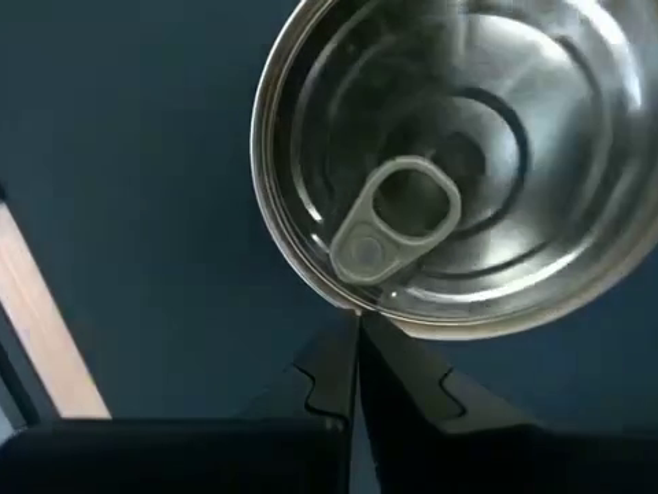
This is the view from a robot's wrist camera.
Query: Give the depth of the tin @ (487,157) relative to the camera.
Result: 0.131m
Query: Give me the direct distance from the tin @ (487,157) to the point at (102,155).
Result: 0.119m
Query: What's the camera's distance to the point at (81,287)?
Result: 0.150m
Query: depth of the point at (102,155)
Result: 0.140m
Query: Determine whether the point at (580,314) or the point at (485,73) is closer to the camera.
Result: the point at (485,73)
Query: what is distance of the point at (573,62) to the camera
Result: 0.123m
